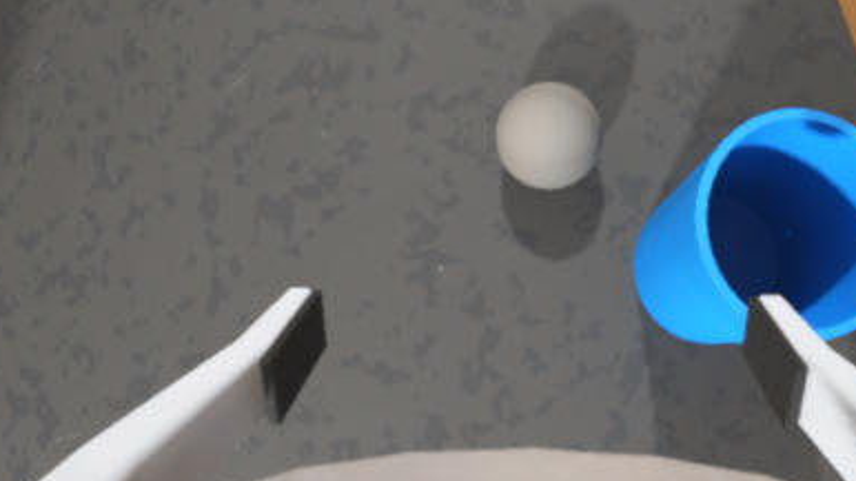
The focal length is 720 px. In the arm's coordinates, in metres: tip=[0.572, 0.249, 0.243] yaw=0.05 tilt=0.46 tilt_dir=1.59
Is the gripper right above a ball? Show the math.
Ball: pixel (548, 136)
Going straight down, the gripper lands at: (529, 332)
Gap right in the image ≈ 0.006 m
Gap up in the image ≈ 0.072 m
Image right, in the arm's axes = (cos(yaw), sin(yaw)) = (cos(0.05), sin(0.05)) = (0.999, 0.050)
Image up, in the arm's axes = (-sin(yaw), cos(yaw)) = (-0.050, 0.999)
Move = gap right × image right + gap up × image up = 0.006 × (0.999, 0.050) + 0.072 × (-0.050, 0.999) = (0.002, 0.072) m
New position = tip + move = (0.572, 0.249) + (0.002, 0.072) = (0.574, 0.321) m
Distance to move = √(0.002² + 0.072²) = 0.072 m
Lined up (within 0.02 m)? 0.072 ≥ 0.02, so no
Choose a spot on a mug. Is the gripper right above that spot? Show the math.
Mug: pixel (779, 229)
Going straight down, the gripper lands at: (529, 332)
Gap right in the image ≈ 0.103 m
Gap up in the image ≈ 0.042 m
Image right, in the arm's axes = (cos(yaw), sin(yaw)) = (cos(0.05), sin(0.05)) = (0.999, 0.050)
Image up, in the arm's axes = (-sin(yaw), cos(yaw)) = (-0.050, 0.999)
Move = gap right × image right + gap up × image up = 0.103 × (0.999, 0.050) + 0.042 × (-0.050, 0.999) = (0.101, 0.047) m
New position = tip + move = (0.572, 0.249) + (0.101, 0.047) = (0.673, 0.296) m
Distance to move = √(0.101² + 0.047²) = 0.111 m
Lined up (within 0.02 m)? 0.111 ≥ 0.02, so no
